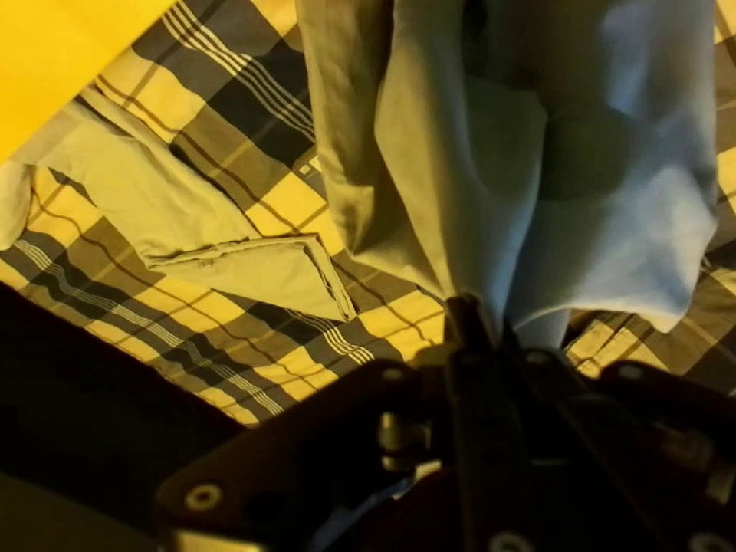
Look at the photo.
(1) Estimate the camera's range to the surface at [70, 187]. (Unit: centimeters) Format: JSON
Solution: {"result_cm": 97.5}
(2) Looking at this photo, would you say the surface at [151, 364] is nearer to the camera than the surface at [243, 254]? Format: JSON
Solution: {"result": false}
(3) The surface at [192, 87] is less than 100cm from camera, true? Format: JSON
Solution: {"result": true}
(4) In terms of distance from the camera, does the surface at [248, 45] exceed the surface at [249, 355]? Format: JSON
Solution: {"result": false}
